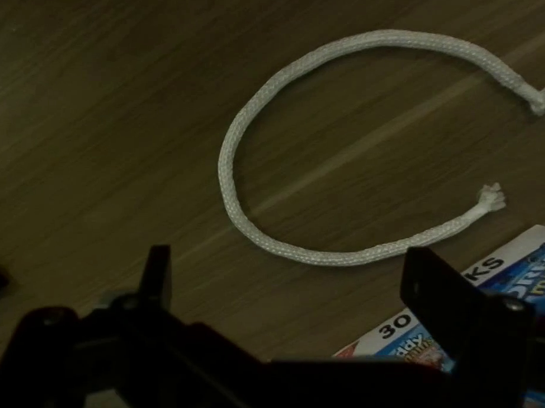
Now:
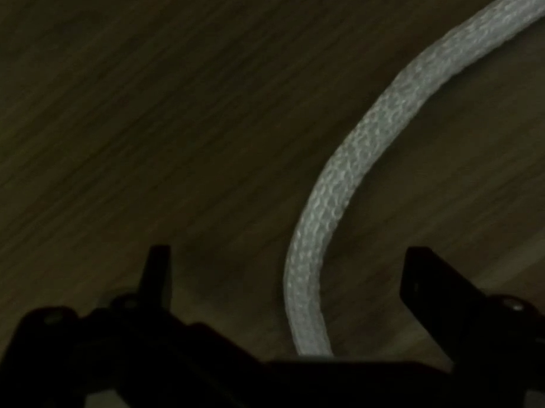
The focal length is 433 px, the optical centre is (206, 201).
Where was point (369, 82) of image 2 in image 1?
[263, 80]
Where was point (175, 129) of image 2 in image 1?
[179, 93]
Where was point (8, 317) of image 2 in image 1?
[102, 169]
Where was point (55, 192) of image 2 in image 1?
[127, 115]
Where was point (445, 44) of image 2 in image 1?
[291, 66]
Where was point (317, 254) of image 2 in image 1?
[233, 150]
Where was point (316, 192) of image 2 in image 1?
[235, 123]
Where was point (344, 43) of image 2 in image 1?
[252, 62]
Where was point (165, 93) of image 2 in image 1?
[176, 78]
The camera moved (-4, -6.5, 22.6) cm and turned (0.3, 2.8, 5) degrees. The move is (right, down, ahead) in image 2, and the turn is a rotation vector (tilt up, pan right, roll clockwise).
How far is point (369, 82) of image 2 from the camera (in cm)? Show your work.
Match in image 1: (263, 80)
Lens distortion: small
Without the rotation = (263, 80) rotated by (-0.3, -2.8, -5) degrees = (231, 79)
Shift in x = 231 - 369 = -138 px
Pixels from centre = 231 - 206 = 25 px
Depth = (focal length · move right - pixels from centre · move ahead) / shift = (433 · (-4) - 25 · 22.6) / (-138) = (-1732 - 565) / (-138) = -2297 / (-138) = 16.6 cm
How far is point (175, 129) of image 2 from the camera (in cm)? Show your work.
Match in image 1: (179, 93)
Lens distortion: small
Without the rotation = (179, 93) rotated by (-0.3, -2.8, -5) degrees = (148, 99)
Shift in y = 99 - 129 = -30 px
Pixels from centre = 99 - 201 = -102 px
Depth = (focal length · move down - pixels from centre · move ahead) / shift = (433 · (-6.5) - (-102) · 22.6) / (-30) = (-2814.5 - (-2305.2)) / (-30) = -509.3 / (-30) = 17.0 cm
